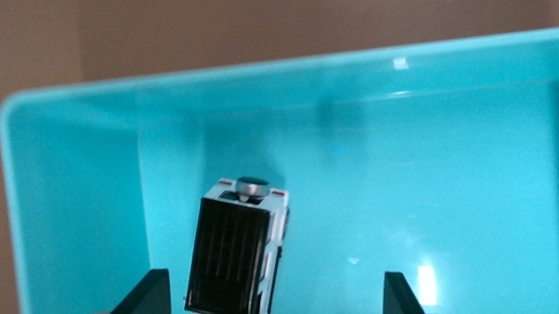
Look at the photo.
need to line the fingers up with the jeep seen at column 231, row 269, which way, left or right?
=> left
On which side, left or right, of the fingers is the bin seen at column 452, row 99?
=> right
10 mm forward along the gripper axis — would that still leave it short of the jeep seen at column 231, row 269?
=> Yes.
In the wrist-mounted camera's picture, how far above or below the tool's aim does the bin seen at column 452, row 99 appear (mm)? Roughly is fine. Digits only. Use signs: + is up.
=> +81
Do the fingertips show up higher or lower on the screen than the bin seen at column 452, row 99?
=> Lower.
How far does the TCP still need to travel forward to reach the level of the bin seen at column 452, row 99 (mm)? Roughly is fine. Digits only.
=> 67
